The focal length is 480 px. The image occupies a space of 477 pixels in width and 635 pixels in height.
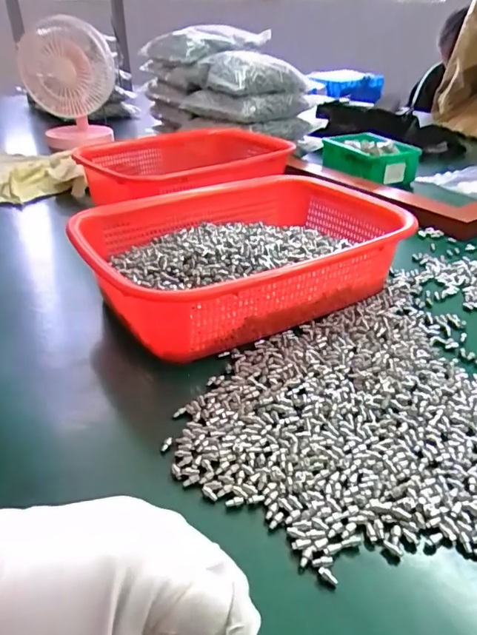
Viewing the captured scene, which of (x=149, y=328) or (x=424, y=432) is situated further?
(x=149, y=328)

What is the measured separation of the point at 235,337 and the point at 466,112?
97.7 cm

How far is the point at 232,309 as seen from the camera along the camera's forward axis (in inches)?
13.93

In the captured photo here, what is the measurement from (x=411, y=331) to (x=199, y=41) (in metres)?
0.69

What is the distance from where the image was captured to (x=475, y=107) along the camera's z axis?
1.06 metres

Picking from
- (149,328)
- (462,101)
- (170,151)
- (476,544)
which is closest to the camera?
(476,544)

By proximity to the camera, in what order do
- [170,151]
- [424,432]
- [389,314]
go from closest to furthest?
[424,432] → [389,314] → [170,151]

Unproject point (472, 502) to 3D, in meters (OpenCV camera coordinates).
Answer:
(0.126, 0.099, 0.260)

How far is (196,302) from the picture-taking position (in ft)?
1.04

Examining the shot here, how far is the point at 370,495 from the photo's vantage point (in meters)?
0.26

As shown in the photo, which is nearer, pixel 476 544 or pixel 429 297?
pixel 476 544

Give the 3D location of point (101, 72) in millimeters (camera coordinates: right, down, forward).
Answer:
(-291, -520, 1021)

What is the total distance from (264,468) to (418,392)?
4.96 inches

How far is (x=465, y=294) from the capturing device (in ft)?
1.51

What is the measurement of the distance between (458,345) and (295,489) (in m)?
0.20

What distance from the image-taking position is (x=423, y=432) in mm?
304

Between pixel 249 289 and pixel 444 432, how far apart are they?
160 millimetres

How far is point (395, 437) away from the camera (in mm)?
300

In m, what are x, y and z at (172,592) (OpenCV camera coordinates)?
(-0.023, 0.094, 0.165)

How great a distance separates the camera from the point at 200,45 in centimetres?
84.3

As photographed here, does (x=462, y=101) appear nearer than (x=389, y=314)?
No

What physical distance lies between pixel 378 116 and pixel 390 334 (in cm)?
82.6

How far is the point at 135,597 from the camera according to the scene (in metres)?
0.16
